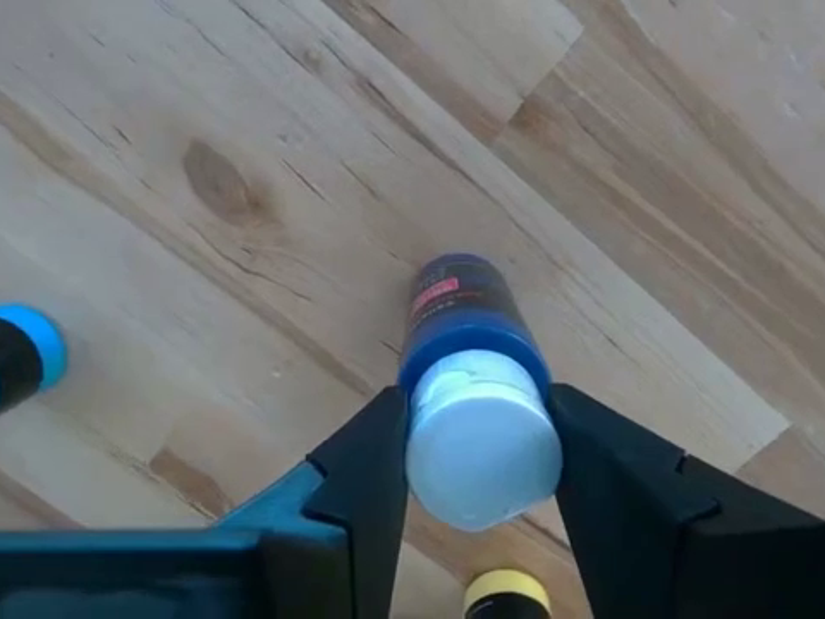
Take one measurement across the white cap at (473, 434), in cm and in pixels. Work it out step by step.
True size ≈ 3.2 cm
Edge pixels: (443, 358), (507, 519)
Size in the image = √((507 − 443)² + (519 − 358)²) = 173 px
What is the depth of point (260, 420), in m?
0.21
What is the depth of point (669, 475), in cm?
6.8
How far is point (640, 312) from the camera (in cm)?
18.8
